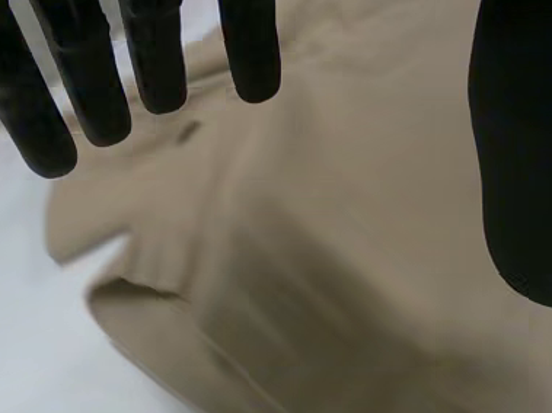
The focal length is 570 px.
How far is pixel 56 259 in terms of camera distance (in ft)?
1.333

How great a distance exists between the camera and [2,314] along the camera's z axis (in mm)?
389

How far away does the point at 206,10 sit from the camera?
2.364 feet

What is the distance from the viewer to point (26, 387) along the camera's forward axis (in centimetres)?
31.5

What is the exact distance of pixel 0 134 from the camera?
2.385 feet

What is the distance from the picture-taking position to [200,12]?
0.729 metres

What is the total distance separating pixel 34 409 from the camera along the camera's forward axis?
0.298 m

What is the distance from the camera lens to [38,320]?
0.360 meters
